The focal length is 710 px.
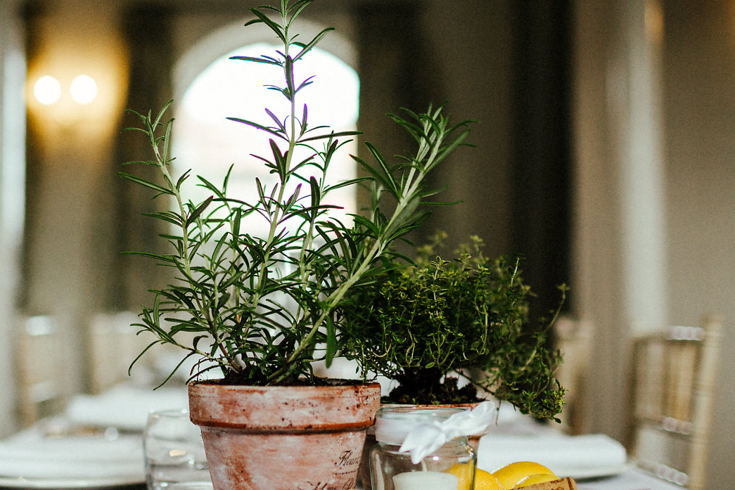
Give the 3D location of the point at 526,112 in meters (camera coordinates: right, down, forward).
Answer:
(0.89, -0.75, 4.19)

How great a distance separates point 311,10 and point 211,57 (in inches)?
31.7

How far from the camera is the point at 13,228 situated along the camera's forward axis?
335cm

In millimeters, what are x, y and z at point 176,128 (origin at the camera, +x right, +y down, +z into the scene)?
(-1368, -833, 5010)

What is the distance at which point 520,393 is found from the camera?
61 centimetres

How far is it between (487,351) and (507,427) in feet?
2.77

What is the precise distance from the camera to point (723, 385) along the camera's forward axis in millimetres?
3162

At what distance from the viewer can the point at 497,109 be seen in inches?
173

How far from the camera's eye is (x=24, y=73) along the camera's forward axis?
3.64m

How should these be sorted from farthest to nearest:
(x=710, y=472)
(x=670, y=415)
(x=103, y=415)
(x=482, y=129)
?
(x=482, y=129), (x=710, y=472), (x=670, y=415), (x=103, y=415)

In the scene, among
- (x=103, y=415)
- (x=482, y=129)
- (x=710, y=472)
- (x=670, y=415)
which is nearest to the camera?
(x=103, y=415)

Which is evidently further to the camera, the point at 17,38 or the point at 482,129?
the point at 482,129

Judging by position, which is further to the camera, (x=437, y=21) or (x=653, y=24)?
(x=437, y=21)

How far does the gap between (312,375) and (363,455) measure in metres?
0.12

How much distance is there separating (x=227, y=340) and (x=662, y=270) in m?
2.99

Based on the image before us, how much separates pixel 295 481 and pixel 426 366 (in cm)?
15

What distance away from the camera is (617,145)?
3.31 m

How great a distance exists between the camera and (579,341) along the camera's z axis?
2115mm

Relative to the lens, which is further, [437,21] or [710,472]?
[437,21]

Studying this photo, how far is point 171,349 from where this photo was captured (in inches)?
166

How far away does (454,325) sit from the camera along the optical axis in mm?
588

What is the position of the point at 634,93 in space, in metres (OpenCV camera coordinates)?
(1.15, -0.66, 3.25)

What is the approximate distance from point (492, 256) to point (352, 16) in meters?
1.78
